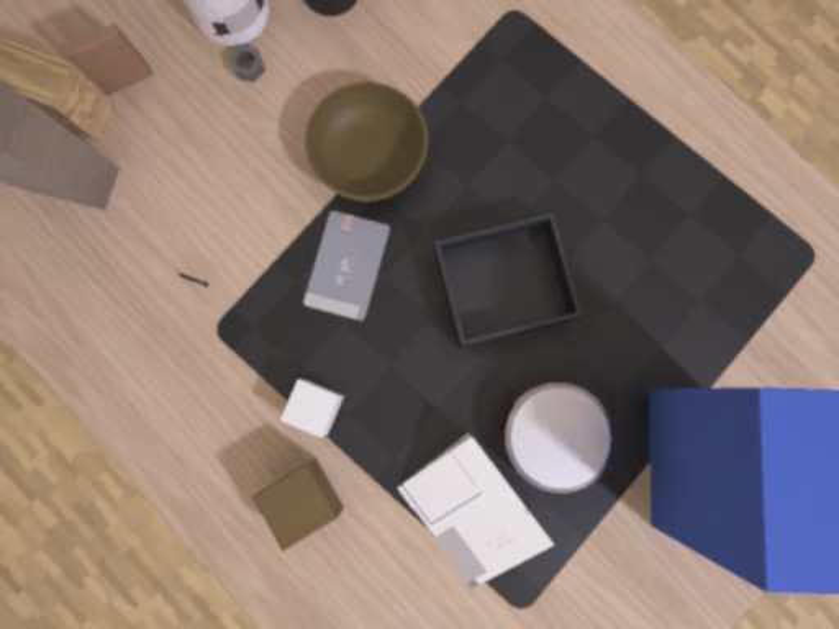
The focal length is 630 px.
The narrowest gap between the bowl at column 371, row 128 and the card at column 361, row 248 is 1.9 cm.
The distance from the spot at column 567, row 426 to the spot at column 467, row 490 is 9.3 cm.
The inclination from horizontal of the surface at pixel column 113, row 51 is 90 degrees.
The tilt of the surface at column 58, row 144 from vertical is 0 degrees.
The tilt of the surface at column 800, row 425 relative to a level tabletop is 0 degrees.
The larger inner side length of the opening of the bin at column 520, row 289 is 9.3 cm.
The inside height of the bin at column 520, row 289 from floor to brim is 2.9 cm.
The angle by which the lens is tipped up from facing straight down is 7 degrees.
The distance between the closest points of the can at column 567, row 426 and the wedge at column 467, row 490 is 1.2 cm.
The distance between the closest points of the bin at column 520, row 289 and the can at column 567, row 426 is 4.6 cm.
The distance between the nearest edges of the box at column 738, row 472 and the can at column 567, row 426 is 3.9 cm.
